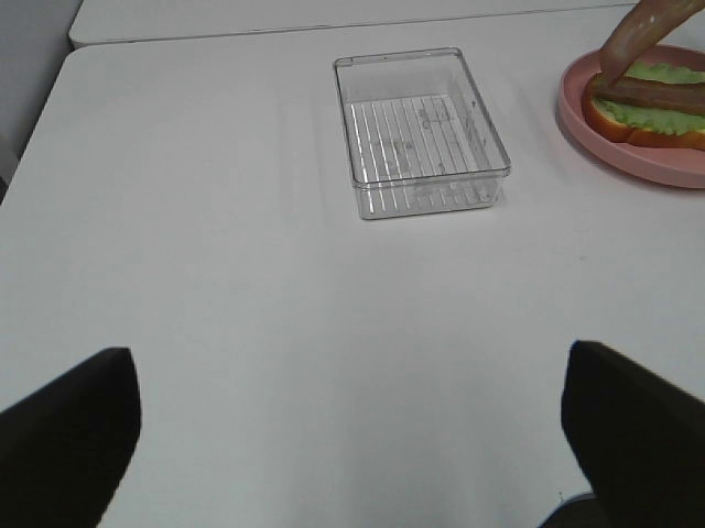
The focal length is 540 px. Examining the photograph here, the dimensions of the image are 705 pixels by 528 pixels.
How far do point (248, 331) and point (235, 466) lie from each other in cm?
9.9

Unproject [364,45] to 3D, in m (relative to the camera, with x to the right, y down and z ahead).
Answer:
(0.017, -0.238, 0.668)

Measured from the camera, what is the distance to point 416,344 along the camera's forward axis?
399 millimetres

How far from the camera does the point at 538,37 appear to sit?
66.7cm

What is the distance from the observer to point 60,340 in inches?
16.15

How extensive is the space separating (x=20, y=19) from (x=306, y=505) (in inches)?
22.70

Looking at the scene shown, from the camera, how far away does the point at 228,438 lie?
0.36m

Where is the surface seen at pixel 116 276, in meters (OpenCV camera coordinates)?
(-0.192, 0.030, 0.448)

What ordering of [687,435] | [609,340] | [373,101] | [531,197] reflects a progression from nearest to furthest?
1. [687,435]
2. [609,340]
3. [531,197]
4. [373,101]

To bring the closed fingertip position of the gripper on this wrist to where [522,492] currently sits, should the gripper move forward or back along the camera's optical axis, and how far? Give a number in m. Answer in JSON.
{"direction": "forward", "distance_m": 0.210}

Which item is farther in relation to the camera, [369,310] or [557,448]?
[369,310]

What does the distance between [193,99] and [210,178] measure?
13.4 centimetres

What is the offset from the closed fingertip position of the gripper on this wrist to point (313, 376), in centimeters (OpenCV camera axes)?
(-2.6, 6.5, 26.4)

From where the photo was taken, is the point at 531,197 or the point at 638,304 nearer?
the point at 638,304

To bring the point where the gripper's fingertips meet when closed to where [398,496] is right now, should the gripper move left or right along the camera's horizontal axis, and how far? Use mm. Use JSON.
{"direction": "right", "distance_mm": 29}

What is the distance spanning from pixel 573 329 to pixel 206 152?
1.226ft

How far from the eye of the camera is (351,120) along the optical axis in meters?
0.58

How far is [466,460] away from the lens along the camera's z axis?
0.34 m

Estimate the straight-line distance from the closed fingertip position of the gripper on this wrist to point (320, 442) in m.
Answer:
0.26

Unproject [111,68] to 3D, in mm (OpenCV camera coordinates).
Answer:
(-282, -202, 648)

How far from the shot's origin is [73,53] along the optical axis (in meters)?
0.67

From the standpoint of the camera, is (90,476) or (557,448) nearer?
(90,476)

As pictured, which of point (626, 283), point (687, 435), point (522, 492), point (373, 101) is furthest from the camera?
point (373, 101)

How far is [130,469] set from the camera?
13.66 inches

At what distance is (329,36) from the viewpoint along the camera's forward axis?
2.242ft

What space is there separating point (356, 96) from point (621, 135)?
269mm

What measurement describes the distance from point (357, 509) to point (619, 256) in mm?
288
